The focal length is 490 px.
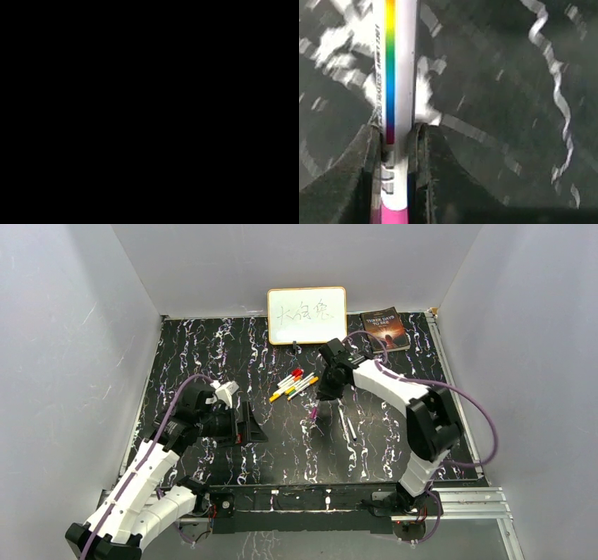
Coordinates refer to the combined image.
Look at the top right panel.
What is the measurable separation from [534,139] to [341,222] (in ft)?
0.446

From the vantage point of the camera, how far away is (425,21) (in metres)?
0.177

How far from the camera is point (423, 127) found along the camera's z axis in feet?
0.456

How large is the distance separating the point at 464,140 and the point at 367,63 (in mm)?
52

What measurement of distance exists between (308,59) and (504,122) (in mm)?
85

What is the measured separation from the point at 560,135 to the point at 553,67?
0.107ft

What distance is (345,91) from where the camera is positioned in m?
0.210

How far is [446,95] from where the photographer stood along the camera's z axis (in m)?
0.198

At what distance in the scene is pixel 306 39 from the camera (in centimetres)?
19.7

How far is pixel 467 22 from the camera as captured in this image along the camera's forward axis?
17.3 cm

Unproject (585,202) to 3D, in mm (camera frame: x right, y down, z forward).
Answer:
(59, 39, 219)

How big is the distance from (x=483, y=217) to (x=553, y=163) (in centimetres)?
17.8

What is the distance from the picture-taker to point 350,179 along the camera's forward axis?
0.321 feet

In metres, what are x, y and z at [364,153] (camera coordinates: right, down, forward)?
(-0.020, 0.010, 0.115)

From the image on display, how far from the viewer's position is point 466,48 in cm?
18.1

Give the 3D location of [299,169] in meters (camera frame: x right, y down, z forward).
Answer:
(-0.078, 0.030, 0.255)

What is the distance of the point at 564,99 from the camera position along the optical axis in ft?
0.607
